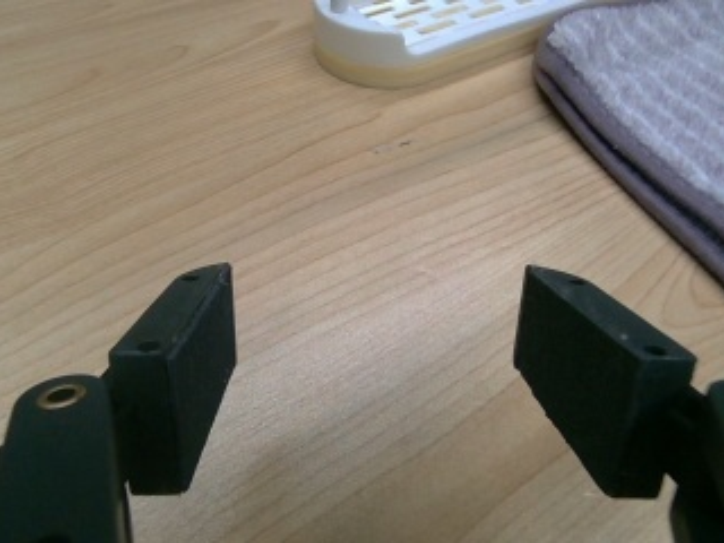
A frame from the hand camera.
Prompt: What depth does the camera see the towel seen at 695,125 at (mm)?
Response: about 188 mm

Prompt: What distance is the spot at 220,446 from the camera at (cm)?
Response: about 11.7 cm

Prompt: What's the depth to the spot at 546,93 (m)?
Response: about 0.212 m

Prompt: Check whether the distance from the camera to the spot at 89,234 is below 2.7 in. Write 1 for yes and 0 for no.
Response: 0

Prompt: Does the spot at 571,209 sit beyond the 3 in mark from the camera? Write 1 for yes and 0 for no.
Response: 1

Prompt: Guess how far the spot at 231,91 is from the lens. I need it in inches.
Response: about 8.0 in

